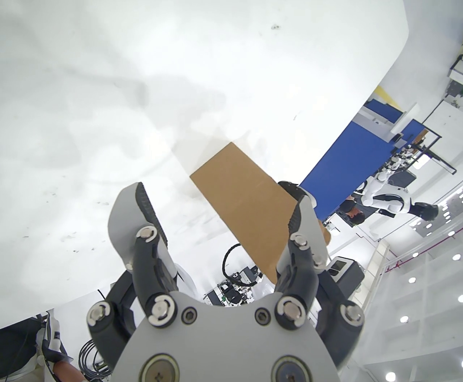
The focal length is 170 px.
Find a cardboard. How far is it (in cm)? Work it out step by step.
Pixel: (253, 206)
Edge pixels: (230, 229), (283, 189)
Size in pixels = √((283 - 230)² + (229 - 189)²) = 66 px
True size ≈ 8.0 cm
Distance from the camera = focal length × true size / size in pixels = 170 × 8.0 / 66 = 20.6 cm
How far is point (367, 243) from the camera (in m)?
6.314
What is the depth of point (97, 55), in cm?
10.8
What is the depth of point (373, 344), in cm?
426.1
